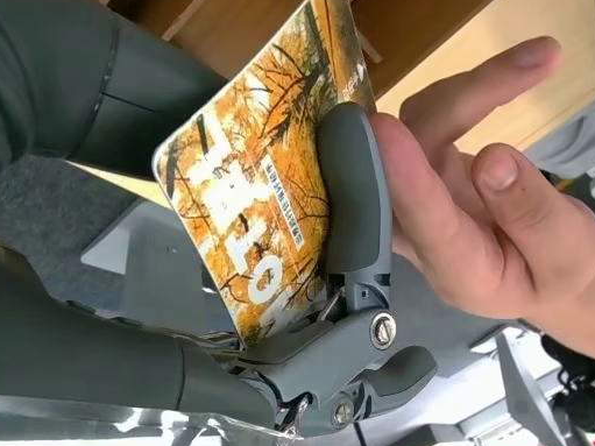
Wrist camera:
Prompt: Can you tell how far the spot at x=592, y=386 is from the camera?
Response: approximately 1.68 meters

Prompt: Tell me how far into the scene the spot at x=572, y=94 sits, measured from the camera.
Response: approximately 0.50 meters

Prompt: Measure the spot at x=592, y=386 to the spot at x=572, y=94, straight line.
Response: approximately 1.57 meters

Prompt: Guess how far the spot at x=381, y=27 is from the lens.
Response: approximately 0.24 meters

